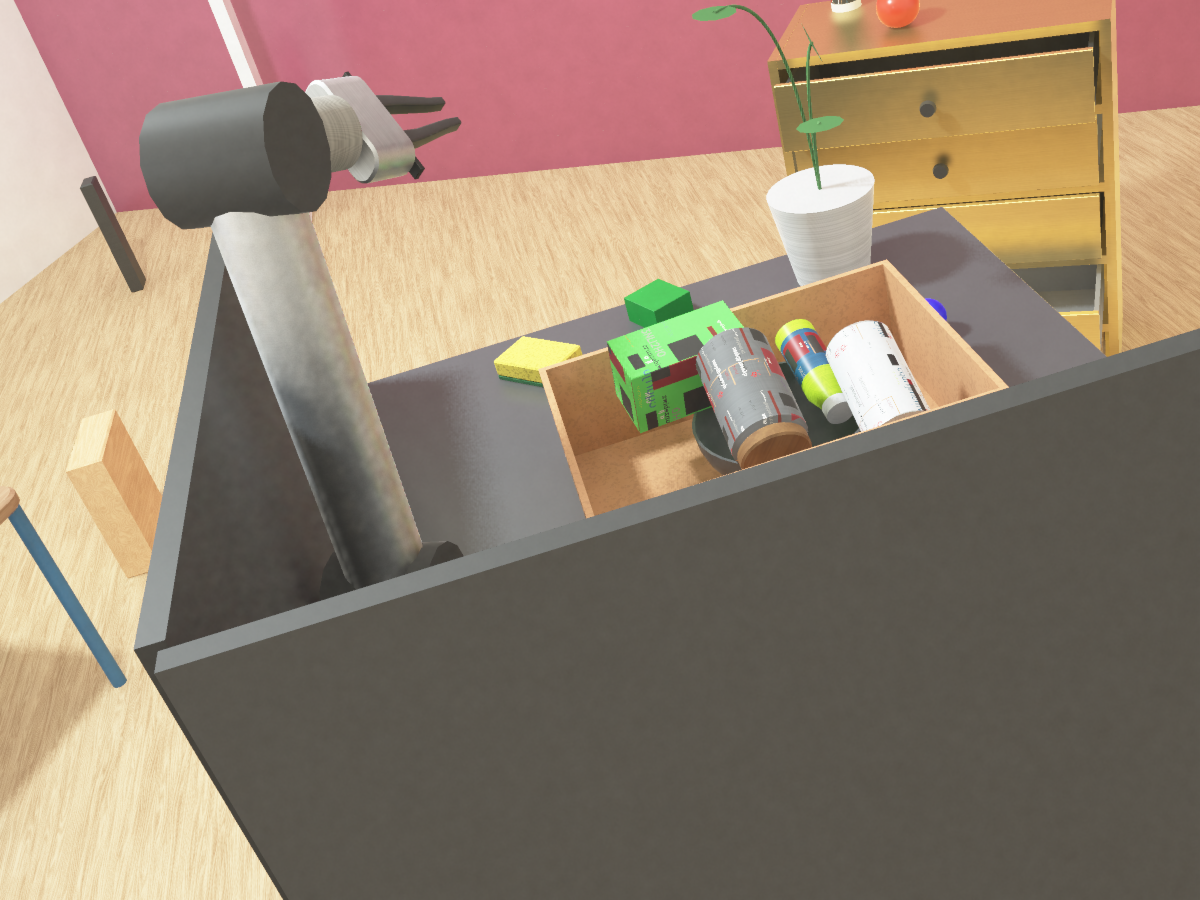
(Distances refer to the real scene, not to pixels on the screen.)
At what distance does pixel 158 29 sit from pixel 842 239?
3415 mm

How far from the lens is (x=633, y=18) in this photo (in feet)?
12.354

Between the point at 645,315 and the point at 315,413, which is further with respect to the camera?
the point at 645,315

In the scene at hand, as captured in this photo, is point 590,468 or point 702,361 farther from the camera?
point 590,468

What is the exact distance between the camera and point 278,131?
951 millimetres

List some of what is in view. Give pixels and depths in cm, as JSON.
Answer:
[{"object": "sponge", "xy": [532, 358], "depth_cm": 163.6}, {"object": "block", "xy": [657, 303], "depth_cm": 166.0}]

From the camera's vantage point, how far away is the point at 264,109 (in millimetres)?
935

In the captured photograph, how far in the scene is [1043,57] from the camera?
2.094 metres

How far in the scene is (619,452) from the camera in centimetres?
146.3

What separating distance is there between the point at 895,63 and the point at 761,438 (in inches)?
60.27

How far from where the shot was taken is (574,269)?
11.544 feet

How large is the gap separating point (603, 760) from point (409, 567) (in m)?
0.343

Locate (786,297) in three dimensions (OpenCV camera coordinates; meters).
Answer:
(0.203, -0.166, 1.425)

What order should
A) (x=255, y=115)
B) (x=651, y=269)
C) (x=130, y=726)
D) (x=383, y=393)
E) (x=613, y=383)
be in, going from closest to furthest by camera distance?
(x=255, y=115) → (x=613, y=383) → (x=383, y=393) → (x=130, y=726) → (x=651, y=269)

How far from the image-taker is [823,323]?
4.760 feet

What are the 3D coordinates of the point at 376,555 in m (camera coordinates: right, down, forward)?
(-0.192, 0.091, 1.124)

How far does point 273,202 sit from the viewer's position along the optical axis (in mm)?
960

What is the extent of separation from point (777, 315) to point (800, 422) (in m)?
0.258
